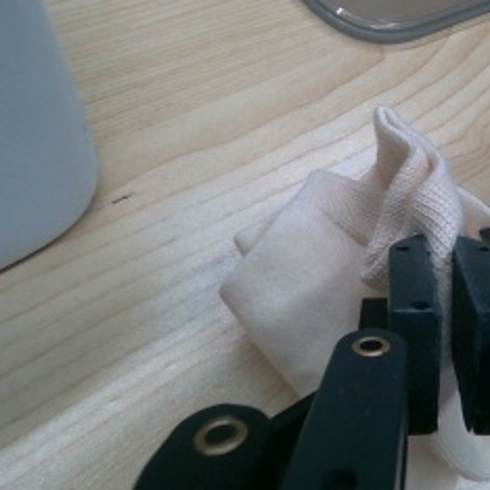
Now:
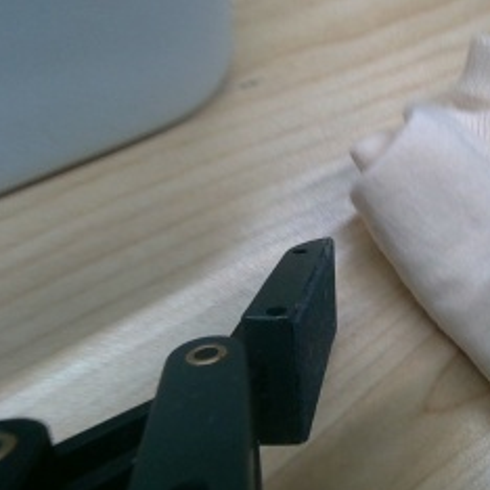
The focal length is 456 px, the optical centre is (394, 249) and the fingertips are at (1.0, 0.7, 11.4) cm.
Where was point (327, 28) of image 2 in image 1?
[201, 133]
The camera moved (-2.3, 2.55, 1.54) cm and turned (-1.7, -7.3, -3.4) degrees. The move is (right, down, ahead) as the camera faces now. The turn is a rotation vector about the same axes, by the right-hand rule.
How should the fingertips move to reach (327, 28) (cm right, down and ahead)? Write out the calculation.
Same point in image 1: (201, 133)
Lens distortion: small
Corrected for the turn = (201, 133) rotated by (1.7, 7.3, 3.4) degrees = (272, 115)
Disparity in y = 115 - 28 = 87 px
Pixels from centre = 115 - 249 = -134 px
Depth = (focal length · move down - pixels from centre · move ahead) / disparity = (456 · 2.55 - (-134) · 1.54) / 87 = (1162.8 - (-206.36)) / 87 = 1369.16 / 87 = 15.7 cm
Right of the camera = (x - centre x) · depth / focal length = (327 - 394) · 15.7 / 456 = -2.3 cm
Down from the camera = (y - centre y) · depth / focal length = (28 - 249) · 15.7 / 456 = -7.6 cm
From the fingertips = (right, down, depth) - fingertips = (-2.3, -7.6, 15.7) - (1.0, 0.7, 11.4) = (-3.3, -8.3, 4.3) cm
Between the fingers? no
